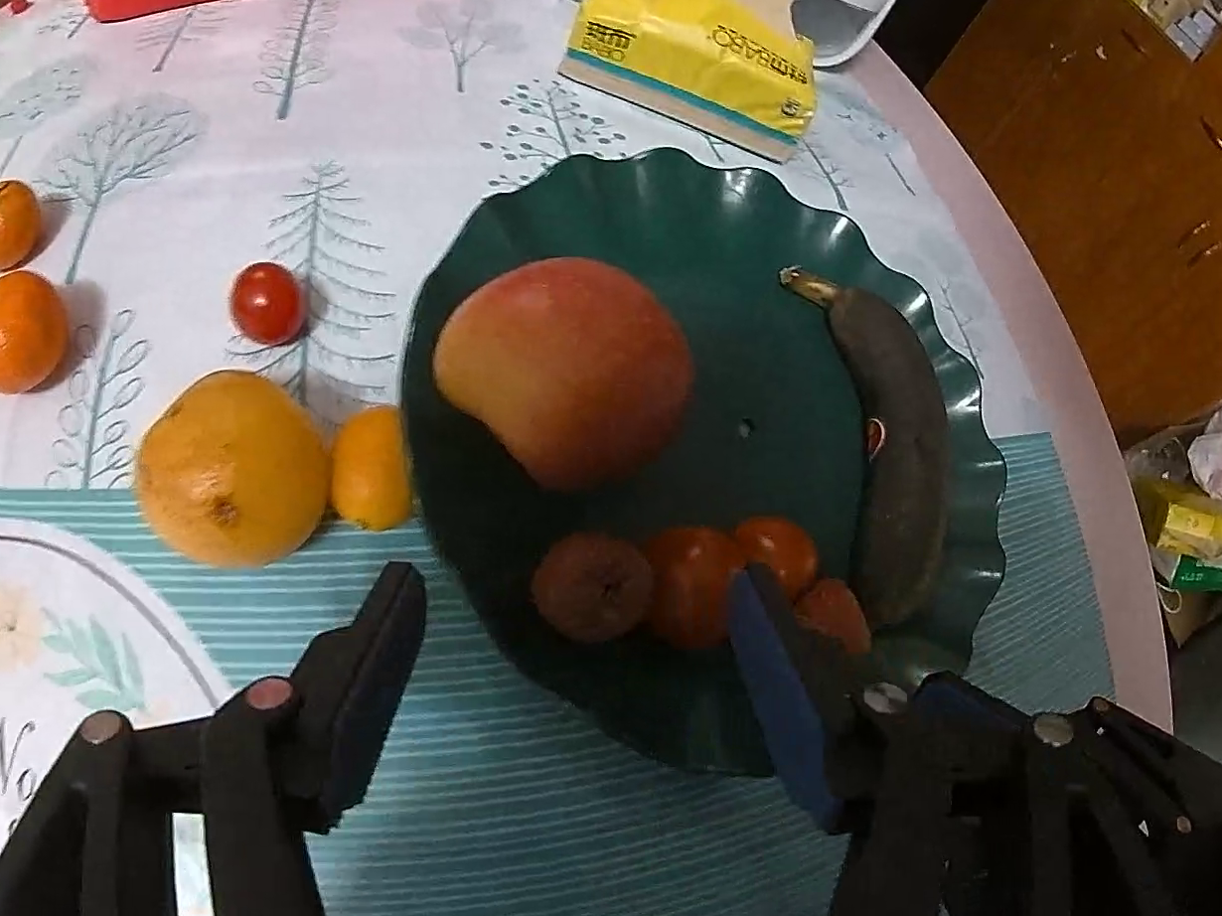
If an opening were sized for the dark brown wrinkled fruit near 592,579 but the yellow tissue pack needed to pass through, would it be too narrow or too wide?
too narrow
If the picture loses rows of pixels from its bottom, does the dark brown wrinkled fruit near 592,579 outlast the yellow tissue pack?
no
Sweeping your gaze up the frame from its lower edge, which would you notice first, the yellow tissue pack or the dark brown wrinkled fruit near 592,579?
the dark brown wrinkled fruit
